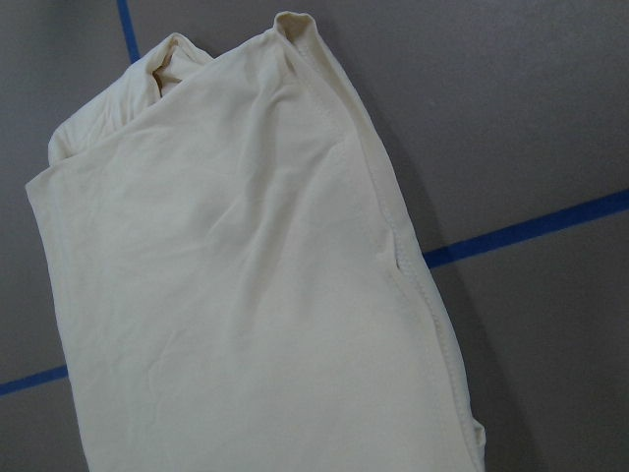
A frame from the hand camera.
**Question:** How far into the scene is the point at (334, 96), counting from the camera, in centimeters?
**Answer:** 29.7cm

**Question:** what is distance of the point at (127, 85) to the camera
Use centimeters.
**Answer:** 35.9cm

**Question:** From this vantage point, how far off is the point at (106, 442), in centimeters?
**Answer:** 34.7cm

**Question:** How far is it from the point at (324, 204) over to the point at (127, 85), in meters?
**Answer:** 0.194m

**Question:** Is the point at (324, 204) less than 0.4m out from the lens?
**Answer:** yep

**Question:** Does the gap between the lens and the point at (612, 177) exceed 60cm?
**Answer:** nope

